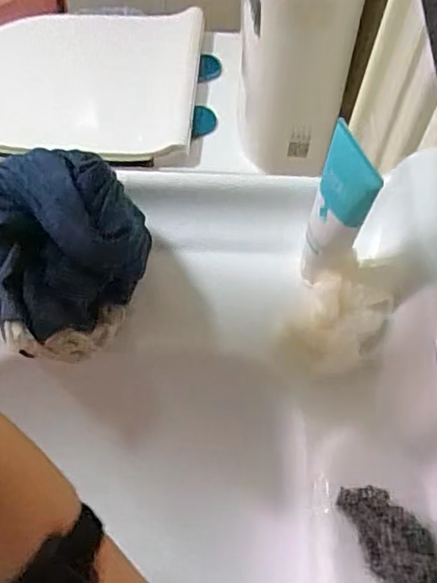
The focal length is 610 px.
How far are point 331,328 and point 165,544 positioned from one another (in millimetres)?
253

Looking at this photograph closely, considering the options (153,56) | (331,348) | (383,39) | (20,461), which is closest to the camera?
(20,461)

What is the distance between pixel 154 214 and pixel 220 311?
0.11 m

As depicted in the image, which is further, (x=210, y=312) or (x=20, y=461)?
(x=210, y=312)

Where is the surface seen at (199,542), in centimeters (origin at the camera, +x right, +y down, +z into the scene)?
(-1.7, 23.1, 55.5)

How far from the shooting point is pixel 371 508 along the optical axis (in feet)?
1.42

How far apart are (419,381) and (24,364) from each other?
0.34 m

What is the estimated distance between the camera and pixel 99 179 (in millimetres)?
458

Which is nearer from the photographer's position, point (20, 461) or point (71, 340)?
point (20, 461)

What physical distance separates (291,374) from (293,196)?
6.36 inches

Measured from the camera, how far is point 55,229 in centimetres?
46.8

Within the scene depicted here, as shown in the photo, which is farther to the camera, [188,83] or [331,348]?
[188,83]

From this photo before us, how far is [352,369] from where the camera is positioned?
0.50 metres

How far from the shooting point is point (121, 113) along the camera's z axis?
1.42m

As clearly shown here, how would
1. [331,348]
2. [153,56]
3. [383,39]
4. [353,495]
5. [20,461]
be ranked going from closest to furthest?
[20,461], [353,495], [331,348], [383,39], [153,56]

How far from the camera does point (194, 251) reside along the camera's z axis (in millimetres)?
562

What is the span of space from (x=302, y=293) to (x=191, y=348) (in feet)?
0.37

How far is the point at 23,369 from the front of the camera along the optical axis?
54.2 cm

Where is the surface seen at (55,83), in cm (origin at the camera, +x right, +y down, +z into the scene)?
(-37.7, -47.9, 138.9)

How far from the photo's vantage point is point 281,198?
1.825 feet

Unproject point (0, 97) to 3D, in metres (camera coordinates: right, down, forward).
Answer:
(-0.520, -0.463, 1.430)

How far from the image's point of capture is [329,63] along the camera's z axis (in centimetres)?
84.1

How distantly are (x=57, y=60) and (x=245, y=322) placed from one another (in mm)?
1037
